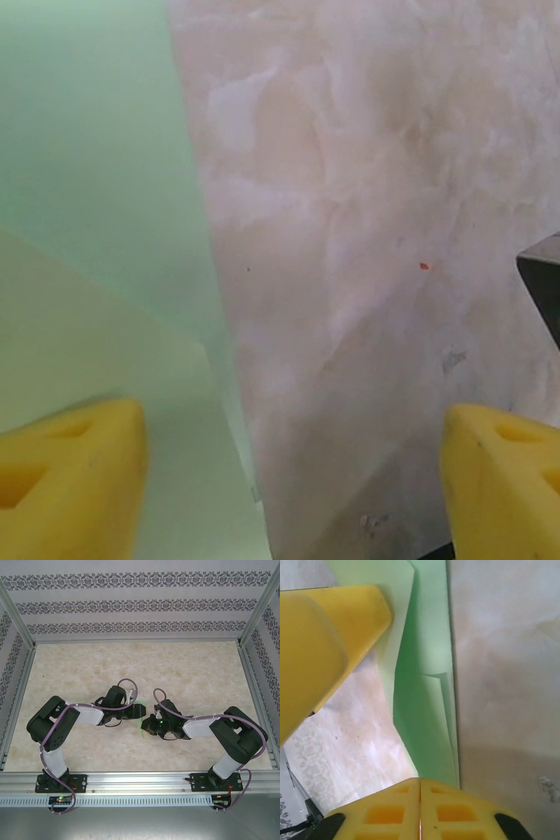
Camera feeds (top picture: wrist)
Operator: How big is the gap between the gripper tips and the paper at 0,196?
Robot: 5.7 cm
